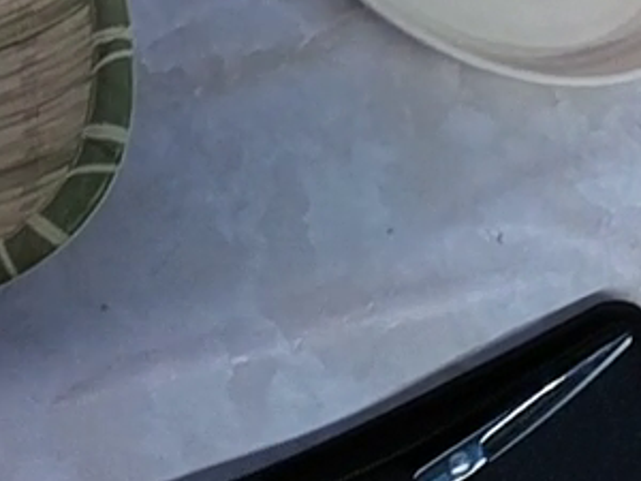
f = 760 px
1. Based on this photo, what's the distance between point column 496, row 287 and point column 349, row 172? Measure in cm.
6.0 cm
2. Tell me the distance from the viewpoint to point column 404, row 159. Measure in cm.
23.9 cm
3. the depth at point column 407, row 343? Measure in cm.
23.1 cm
4. How far is point column 223, row 454 from where the picture was taken? Measure in cm.
21.7 cm
5. Is distance camera to point column 349, row 172 smaller than 10 cm?
No
